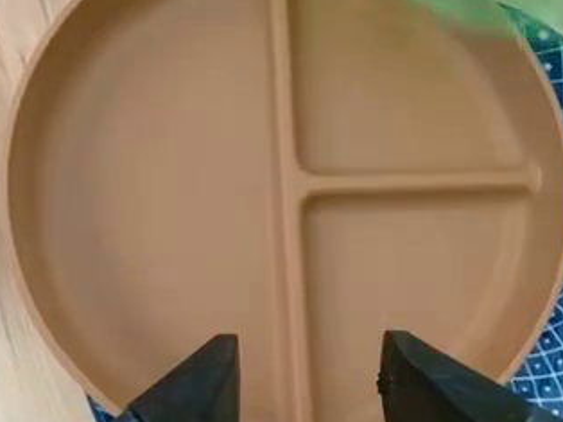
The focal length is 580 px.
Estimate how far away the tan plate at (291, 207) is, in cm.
17.9
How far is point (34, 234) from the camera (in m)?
0.180
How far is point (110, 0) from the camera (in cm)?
18.9
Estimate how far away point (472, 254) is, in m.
0.198
